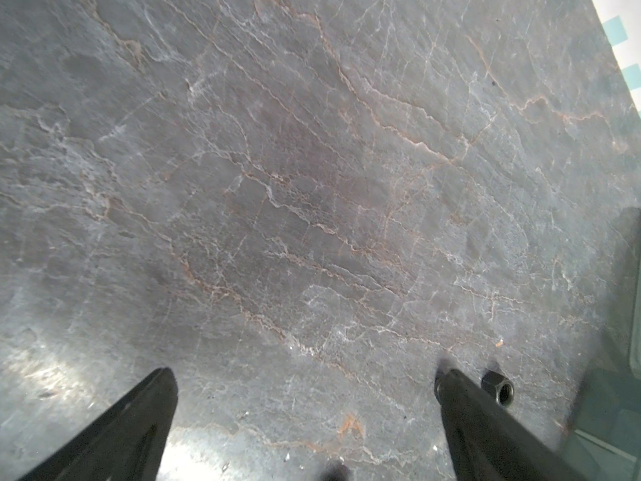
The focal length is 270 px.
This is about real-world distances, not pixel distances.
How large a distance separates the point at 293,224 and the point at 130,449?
0.344 ft

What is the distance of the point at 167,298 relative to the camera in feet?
0.398

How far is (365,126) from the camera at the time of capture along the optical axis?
0.169 m

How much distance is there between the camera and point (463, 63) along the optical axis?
0.679 feet

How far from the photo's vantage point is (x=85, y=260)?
108 millimetres

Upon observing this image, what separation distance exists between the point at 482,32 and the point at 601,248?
242 millimetres

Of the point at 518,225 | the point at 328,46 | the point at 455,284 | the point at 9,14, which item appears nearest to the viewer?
the point at 9,14

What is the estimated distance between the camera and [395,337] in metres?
0.179

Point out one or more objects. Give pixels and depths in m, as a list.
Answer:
- black nut [498,388]: 0.206 m

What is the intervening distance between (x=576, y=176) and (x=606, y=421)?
205 millimetres

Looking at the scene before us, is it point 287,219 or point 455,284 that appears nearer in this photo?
point 287,219

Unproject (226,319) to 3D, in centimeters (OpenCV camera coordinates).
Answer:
(-4.8, 3.7, 13.3)

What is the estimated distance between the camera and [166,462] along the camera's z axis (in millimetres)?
122

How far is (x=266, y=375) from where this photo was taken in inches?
5.59

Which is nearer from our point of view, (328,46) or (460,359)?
(328,46)

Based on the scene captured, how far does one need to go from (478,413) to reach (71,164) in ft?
0.550

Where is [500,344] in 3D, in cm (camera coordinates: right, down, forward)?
(14.3, 7.7, 22.5)

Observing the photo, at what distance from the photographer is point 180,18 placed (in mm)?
122
